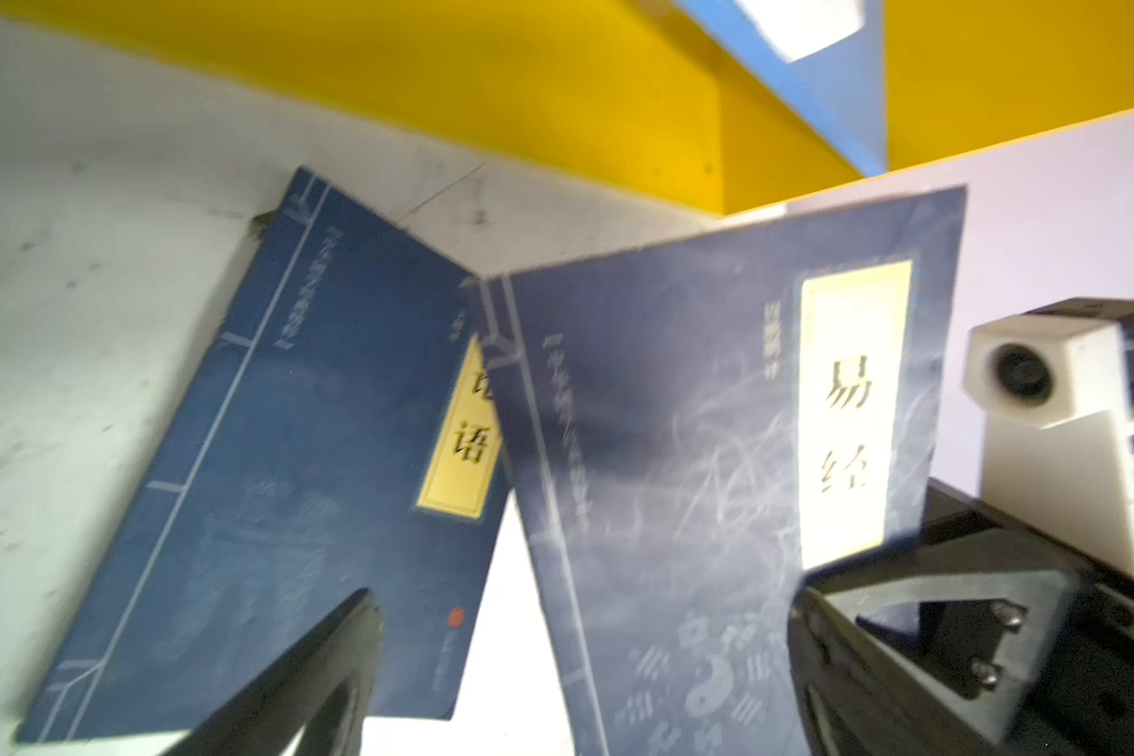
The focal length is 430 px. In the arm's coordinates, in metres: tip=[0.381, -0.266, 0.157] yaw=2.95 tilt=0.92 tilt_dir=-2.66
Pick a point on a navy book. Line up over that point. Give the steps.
Navy book: pixel (324, 482)
Going straight down, the gripper lands at: (374, 516)
Gap right in the picture ≈ -0.018 m
Gap up in the picture ≈ 0.015 m
Picture right, in the arm's axes = (cos(yaw), sin(yaw)) = (cos(2.95), sin(2.95)) = (-0.982, 0.190)
Picture up, in the arm's axes = (-sin(yaw), cos(yaw)) = (-0.190, -0.982)
Move = gap right * picture right + gap up * picture up = -0.018 * (-0.982, 0.190) + 0.015 * (-0.190, -0.982) = (0.015, -0.018) m
New position = tip + move = (0.381, -0.266) + (0.015, -0.018) = (0.396, -0.284) m
Length of the move = sqrt(0.015^2 + (-0.018)^2) = 0.023 m
Lined up before the move (within 0.02 m)? 0.023 >= 0.02, so no
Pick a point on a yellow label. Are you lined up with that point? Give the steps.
Yellow label: pixel (854, 306)
Going straight down, the gripper lands at: (374, 516)
Gap right in the picture ≈ 0.063 m
Gap up in the picture ≈ 0.068 m
Picture right, in the arm's axes = (cos(yaw), sin(yaw)) = (cos(2.95), sin(2.95)) = (-0.982, 0.190)
Picture up, in the arm's axes = (-sin(yaw), cos(yaw)) = (-0.190, -0.982)
Move = gap right * picture right + gap up * picture up = 0.063 * (-0.982, 0.190) + 0.068 * (-0.190, -0.982) = (-0.075, -0.055) m
New position = tip + move = (0.381, -0.266) + (-0.075, -0.055) = (0.306, -0.321) m
Length of the move = sqrt((-0.075)^2 + (-0.055)^2) = 0.093 m
Lined up (within 0.02 m)? 0.093 >= 0.02, so no
